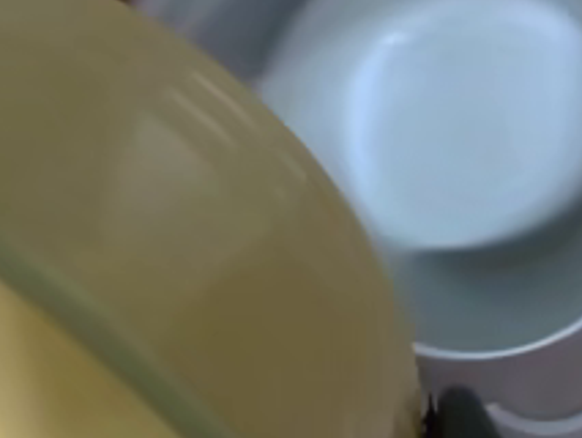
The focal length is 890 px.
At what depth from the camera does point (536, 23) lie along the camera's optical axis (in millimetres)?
281

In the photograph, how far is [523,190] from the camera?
11.42 inches

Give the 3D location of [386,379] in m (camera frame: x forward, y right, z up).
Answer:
(0.087, 0.009, -0.015)

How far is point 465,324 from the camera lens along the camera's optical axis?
30.3cm

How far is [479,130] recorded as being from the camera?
29.3 centimetres

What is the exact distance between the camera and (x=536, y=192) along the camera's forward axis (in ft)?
0.947

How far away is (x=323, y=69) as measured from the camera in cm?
30.9

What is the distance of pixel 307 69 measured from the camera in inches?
12.23

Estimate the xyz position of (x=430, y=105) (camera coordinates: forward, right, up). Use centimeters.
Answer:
(29.8, 4.8, 3.9)

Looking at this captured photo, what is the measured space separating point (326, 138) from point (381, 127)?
2.0 cm

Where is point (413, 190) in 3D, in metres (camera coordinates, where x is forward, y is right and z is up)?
(0.305, 0.043, 0.010)

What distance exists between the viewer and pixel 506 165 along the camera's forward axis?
0.956ft

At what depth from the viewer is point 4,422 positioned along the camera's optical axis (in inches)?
5.31
